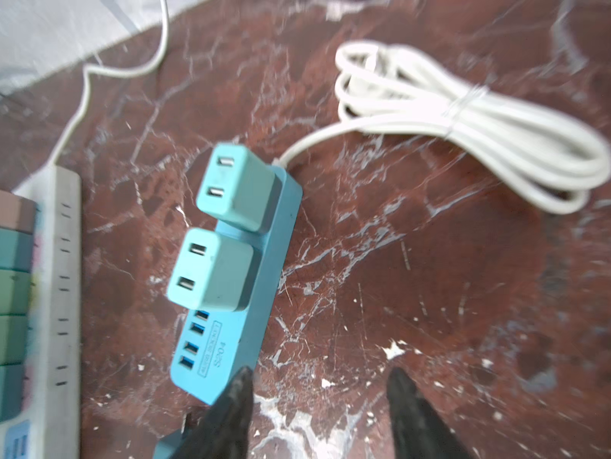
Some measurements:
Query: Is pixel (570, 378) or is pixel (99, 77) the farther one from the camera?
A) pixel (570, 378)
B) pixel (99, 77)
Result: B)
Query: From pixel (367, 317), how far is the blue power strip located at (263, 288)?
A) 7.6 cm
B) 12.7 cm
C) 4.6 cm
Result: A)
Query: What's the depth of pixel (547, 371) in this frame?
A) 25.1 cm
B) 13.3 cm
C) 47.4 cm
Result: B)
